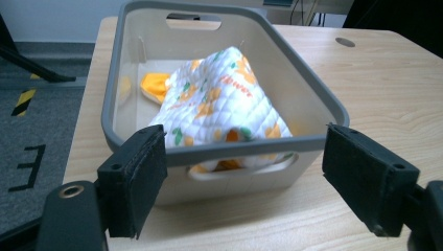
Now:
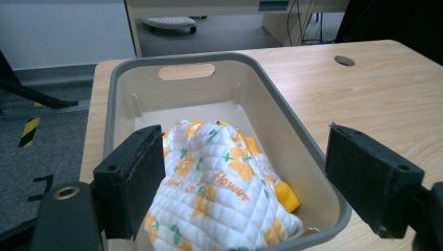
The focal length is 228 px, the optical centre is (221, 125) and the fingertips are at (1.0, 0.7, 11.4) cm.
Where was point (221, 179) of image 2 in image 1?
[227, 80]
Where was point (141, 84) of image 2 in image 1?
[148, 27]
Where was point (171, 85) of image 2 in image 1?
[178, 34]
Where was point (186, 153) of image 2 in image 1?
[189, 85]
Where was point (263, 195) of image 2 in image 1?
[266, 102]
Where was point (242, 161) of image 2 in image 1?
[248, 72]
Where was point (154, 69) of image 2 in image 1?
[161, 13]
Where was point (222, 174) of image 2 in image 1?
[227, 76]
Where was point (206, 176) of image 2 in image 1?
[211, 85]
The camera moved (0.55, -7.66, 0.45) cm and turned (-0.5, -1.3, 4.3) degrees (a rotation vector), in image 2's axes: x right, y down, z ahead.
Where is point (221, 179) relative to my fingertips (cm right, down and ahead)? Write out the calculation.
Match in image 1: (227, 80)
Lens distortion: small
Corrected for the turn = (227, 80) rotated by (0.5, 1.3, -4.3) degrees = (229, 77)
Shift in y = 77 − 179 = -102 px
Pixels from centre = 77 − 125 = -48 px
Depth = (focal length × move down − pixels from centre × move ahead) / shift = (228 × (-7.66) − (-48) × 0.45) / (-102) = (-1746.48 − (-21.6)) / (-102) = -1724.88 / (-102) = 16.9 cm
Right of the camera = (x − centre x) × depth / focal length = (221 − 221) × 16.9 / 228 = 0.0 cm
Down from the camera = (y − centre y) × depth / focal length = (179 − 125) × 16.9 / 228 = 4.0 cm
Offset = (right, down, depth) − fingertips = (0.0, 4.0, 16.9) − (1.0, 0.7, 11.4) = (-1.0, 3.3, 5.5) cm
Would closing now pinch that exact spot? no
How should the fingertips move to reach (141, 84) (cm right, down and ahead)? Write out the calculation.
Match in image 1: (148, 27)
Lens distortion: small
Corrected for the turn = (148, 27) rotated by (0.5, 1.3, -4.3) degrees = (146, 31)
Shift in y = 31 − 84 = -53 px
Pixels from centre = 31 − 125 = -94 px
Depth = (focal length × move down − pixels from centre × move ahead) / shift = (228 × (-7.66) − (-94) × 0.45) / (-53) = (-1746.48 − (-42.3)) / (-53) = -1704.18 / (-53) = 32.2 cm
Right of the camera = (x − centre x) × depth / focal length = (141 − 221) × 32.2 / 228 = -11.3 cm
Down from the camera = (y − centre y) × depth / focal length = (84 − 125) × 32.2 / 228 = -5.8 cm
Offset = (right, down, depth) − fingertips = (-11.3, -5.8, 32.2) − (1.0, 0.7, 11.4) = (-12.3, -6.5, 20.8) cm
Would closing now pinch that exact spot? no
